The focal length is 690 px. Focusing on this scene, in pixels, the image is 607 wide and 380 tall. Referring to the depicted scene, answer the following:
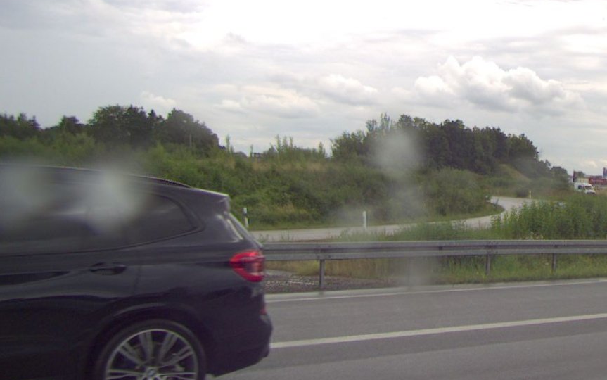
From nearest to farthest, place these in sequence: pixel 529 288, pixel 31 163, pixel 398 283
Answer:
pixel 398 283 → pixel 529 288 → pixel 31 163

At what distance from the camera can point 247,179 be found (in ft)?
142

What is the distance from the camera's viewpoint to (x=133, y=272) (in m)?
4.70

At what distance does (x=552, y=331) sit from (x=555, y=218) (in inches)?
836

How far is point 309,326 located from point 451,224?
1345cm

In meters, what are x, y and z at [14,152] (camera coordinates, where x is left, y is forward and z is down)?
(13.89, 37.39, -1.73)

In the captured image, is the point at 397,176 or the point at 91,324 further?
the point at 397,176

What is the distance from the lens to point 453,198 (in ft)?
176

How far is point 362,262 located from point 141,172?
117ft

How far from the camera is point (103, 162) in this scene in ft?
130

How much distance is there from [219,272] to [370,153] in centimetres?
6009

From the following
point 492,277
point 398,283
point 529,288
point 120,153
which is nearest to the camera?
point 398,283

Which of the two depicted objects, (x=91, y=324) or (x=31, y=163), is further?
(x=31, y=163)

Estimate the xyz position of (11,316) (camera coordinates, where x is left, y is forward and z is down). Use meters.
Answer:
(1.70, 4.51, 0.73)

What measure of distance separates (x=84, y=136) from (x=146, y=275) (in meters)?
38.3

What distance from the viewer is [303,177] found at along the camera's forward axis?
46354 millimetres

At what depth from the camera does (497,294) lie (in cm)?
1119

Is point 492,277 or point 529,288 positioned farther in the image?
point 492,277

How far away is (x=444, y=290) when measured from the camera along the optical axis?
17.9 ft

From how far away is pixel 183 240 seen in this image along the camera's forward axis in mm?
5224

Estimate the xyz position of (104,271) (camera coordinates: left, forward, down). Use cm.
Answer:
(122, 468, 50)

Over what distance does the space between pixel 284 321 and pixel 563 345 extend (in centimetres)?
350

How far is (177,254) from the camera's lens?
497 centimetres
